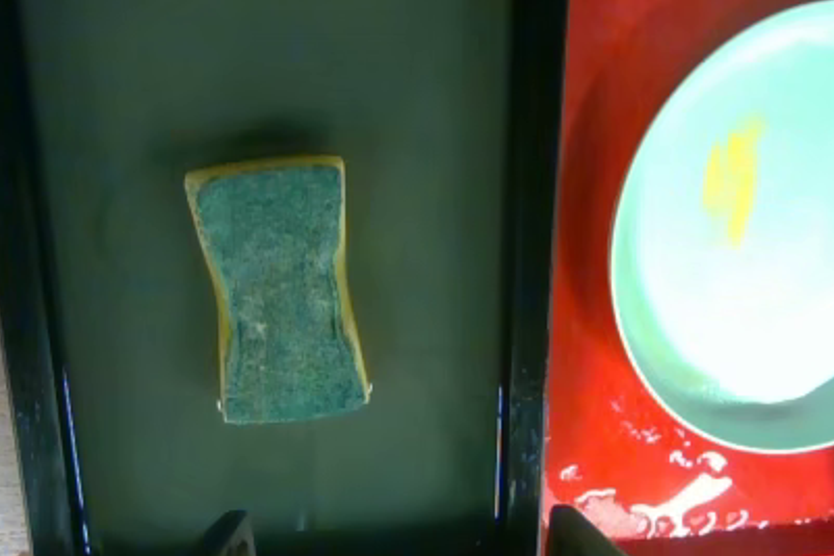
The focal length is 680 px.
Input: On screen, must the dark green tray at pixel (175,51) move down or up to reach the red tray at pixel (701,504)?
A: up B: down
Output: B
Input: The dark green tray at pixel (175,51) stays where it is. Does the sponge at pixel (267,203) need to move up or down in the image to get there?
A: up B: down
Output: A
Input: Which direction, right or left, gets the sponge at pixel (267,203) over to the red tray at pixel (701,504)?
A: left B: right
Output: B
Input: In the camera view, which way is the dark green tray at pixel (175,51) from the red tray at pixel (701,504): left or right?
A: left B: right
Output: A
